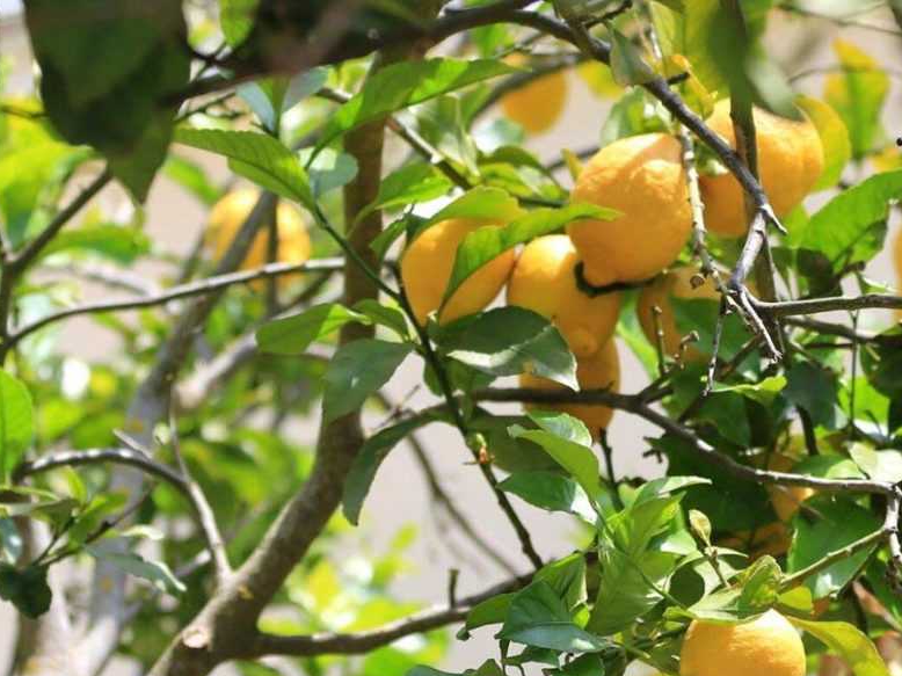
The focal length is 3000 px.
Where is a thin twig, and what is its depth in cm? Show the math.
Pixel: (181, 291)
Edge pixels: (9, 336), (343, 261)
Apparent span = sqrt((343 - 9)**2 + (336 - 261)**2) = 342 px
Physical span ~ 17.0 cm
Distance from the camera = focal length * physical span / apparent span = 3000 * 17.0 / 342 = 149.1 cm
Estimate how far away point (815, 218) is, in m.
1.336
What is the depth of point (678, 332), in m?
1.335
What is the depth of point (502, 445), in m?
1.305
